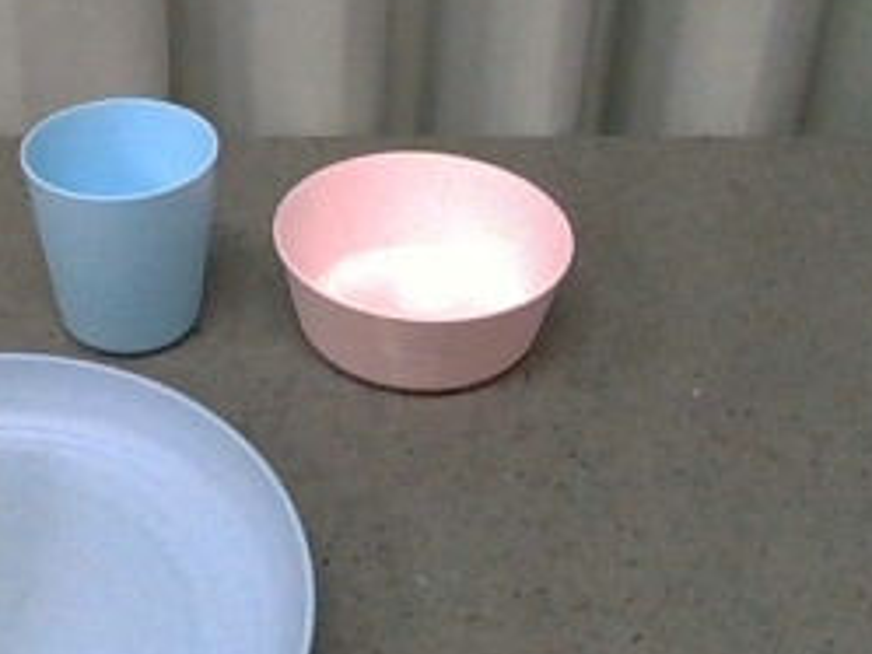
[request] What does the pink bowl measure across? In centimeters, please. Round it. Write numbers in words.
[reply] eleven centimetres
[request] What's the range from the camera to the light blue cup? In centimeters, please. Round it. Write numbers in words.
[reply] fifty-eight centimetres
